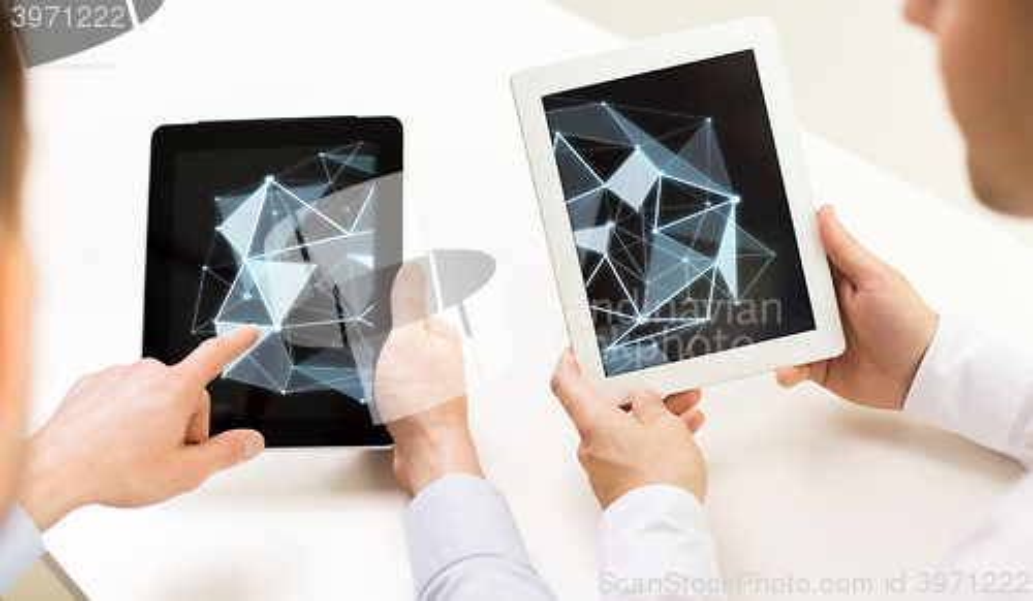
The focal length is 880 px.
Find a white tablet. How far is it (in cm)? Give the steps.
Position in the image: (678, 211)
Opposite edges: (633, 46), (724, 376)
Size in the image = √((724 − 633)² + (376 − 46)²) = 342 px
Actual size ≈ 23.6 cm
Distance = focal length × actual size ÷ size in the image = 880 × 23.6 ÷ 342 = 60.7 cm
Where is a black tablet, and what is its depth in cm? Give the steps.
Position in the image: (279, 267)
Opposite edges: (259, 122), (300, 445)
Size in the image = √((300 − 259)² + (445 − 122)²) = 326 px
Actual size ≈ 23.6 cm
Distance = focal length × actual size ÷ size in the image = 880 × 23.6 ÷ 326 = 63.7 cm
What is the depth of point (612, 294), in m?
0.608
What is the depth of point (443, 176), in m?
0.731
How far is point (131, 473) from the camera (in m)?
0.555
